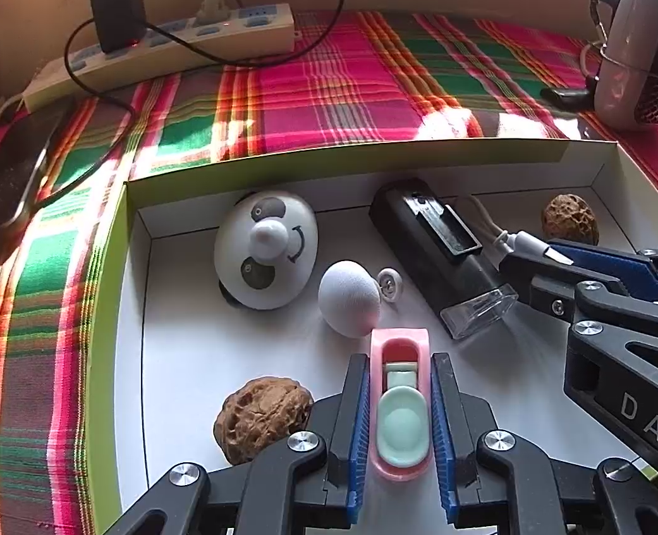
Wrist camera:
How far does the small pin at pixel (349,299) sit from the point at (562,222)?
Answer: 9.9 cm.
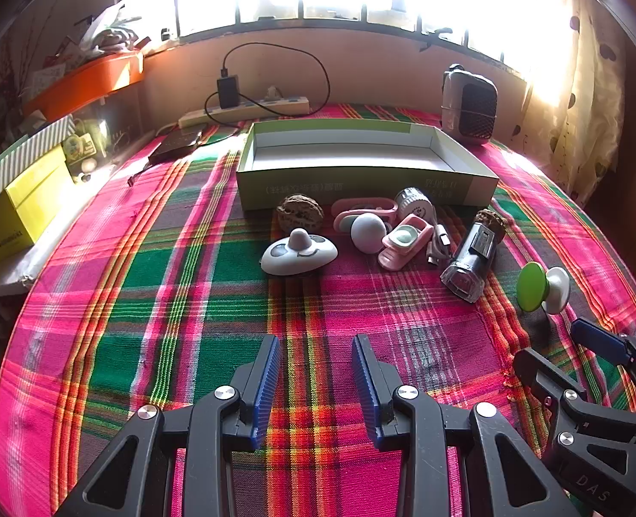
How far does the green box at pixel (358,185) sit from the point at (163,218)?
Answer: 17.2 cm.
